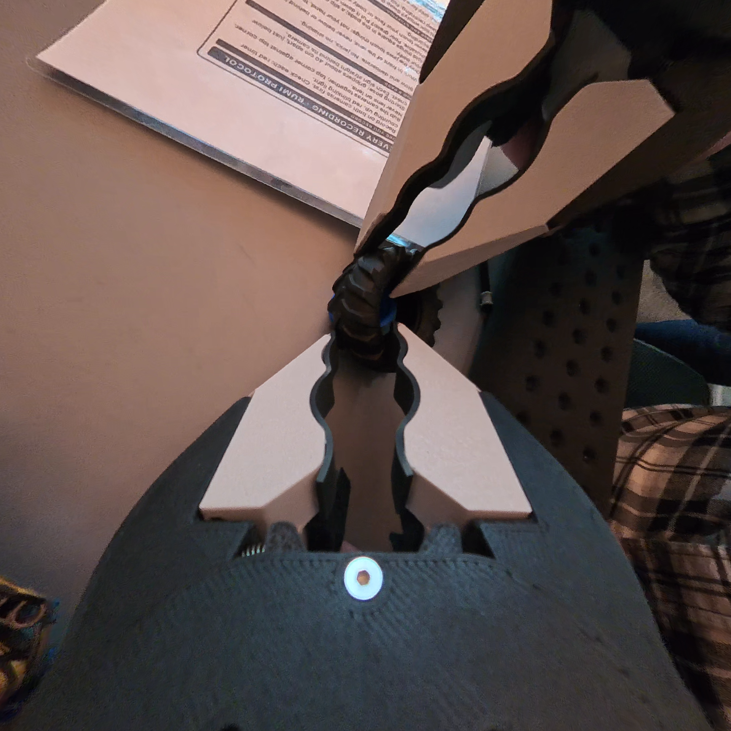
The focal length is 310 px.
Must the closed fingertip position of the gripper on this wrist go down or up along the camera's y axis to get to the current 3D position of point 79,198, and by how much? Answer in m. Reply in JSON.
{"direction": "up", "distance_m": 0.060}

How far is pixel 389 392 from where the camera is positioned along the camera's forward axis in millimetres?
165

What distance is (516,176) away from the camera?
10.6 centimetres

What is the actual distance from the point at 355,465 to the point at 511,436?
0.09 m

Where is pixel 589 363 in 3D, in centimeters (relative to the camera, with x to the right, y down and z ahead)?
(13.4, -0.1, 18.3)

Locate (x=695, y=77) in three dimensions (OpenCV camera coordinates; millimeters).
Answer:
(93, -81, 86)

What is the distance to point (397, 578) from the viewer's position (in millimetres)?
49

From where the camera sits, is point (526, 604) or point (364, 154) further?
point (364, 154)

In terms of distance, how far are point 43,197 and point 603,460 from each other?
304 millimetres

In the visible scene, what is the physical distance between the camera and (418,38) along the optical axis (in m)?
0.22

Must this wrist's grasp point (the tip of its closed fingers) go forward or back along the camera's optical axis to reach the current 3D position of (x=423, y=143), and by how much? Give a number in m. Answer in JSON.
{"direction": "back", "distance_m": 0.040}

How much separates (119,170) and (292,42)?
0.13 meters

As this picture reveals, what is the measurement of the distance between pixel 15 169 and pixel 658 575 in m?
0.36

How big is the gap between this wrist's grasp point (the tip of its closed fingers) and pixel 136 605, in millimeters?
121

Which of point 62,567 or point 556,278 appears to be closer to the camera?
point 62,567

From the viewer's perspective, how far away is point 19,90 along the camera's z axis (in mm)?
138

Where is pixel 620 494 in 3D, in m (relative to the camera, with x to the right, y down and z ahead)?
(0.170, 0.086, 0.205)

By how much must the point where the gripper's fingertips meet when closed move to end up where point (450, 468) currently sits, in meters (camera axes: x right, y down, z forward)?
(0.020, 0.039, -0.080)

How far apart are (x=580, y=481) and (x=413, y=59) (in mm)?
289

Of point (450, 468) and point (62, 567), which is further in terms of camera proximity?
point (62, 567)

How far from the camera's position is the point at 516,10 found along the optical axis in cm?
9.5

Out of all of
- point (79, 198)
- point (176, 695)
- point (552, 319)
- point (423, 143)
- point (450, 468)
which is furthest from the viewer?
point (552, 319)

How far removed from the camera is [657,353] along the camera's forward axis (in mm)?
359

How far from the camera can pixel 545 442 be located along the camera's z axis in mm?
163

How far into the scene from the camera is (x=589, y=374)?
181 mm

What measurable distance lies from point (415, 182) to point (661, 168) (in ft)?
0.25

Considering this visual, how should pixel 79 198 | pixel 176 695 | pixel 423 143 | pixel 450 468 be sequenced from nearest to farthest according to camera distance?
1. pixel 176 695
2. pixel 450 468
3. pixel 423 143
4. pixel 79 198
